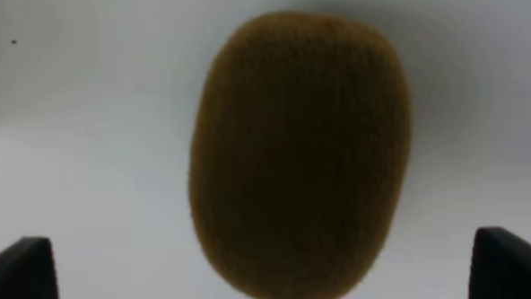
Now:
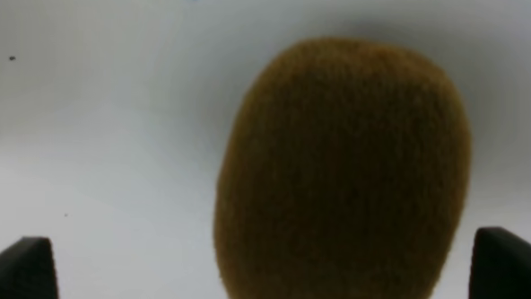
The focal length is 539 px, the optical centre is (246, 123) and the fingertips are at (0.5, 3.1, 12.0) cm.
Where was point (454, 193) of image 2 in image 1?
[392, 144]
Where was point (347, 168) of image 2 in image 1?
[295, 121]
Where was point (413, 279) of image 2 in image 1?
[359, 224]
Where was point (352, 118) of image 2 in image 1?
[299, 76]
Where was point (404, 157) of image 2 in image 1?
[342, 108]
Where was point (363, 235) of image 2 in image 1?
[311, 182]
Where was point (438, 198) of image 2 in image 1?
[374, 146]
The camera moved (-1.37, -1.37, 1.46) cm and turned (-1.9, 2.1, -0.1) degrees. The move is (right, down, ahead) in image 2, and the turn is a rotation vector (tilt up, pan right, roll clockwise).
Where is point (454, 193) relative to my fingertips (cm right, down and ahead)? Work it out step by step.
Match in image 1: (392, 144)
Lens distortion: small
Without the rotation = (392, 144) rotated by (1.9, -2.1, 0.1) degrees = (371, 126)
Parallax in x = 371 - 454 = -83 px
Pixels from centre = 371 - 246 = 125 px
Depth = (focal length × move right - pixels from centre × move ahead) / parallax = (539 × (-1.37) - 125 × 1.46) / (-83) = (-738.43 - 182.5) / (-83) = -920.93 / (-83) = 11.1 cm
Right of the camera = (x - centre x) × depth / focal length = (454 - 246) × 11.1 / 539 = 4.3 cm
Down from the camera = (y - centre y) × depth / focal length = (193 - 123) × 11.1 / 539 = 1.4 cm
Offset = (right, down, depth) - fingertips = (4.3, 1.4, 11.1) - (0.5, 3.1, 12.0) = (3.8, -1.7, -0.9) cm
Between the fingers? no
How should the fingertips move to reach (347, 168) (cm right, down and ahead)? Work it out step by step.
Match in image 1: (295, 121)
Lens distortion: small
Without the rotation = (295, 121) rotated by (1.9, -2.1, 0.1) degrees = (275, 103)
Parallax in x = 275 - 347 = -72 px
Pixels from centre = 275 - 246 = 29 px
Depth = (focal length × move right - pixels from centre × move ahead) / parallax = (539 × (-1.37) - 29 × 1.46) / (-72) = (-738.43 - 42.34) / (-72) = -780.77 / (-72) = 10.8 cm
Right of the camera = (x - centre x) × depth / focal length = (347 - 246) × 10.8 / 539 = 2.0 cm
Down from the camera = (y - centre y) × depth / focal length = (168 - 123) × 10.8 / 539 = 0.9 cm
Offset = (right, down, depth) - fingertips = (2.0, 0.9, 10.8) - (0.5, 3.1, 12.0) = (1.5, -2.2, -1.2) cm
Between the fingers? no
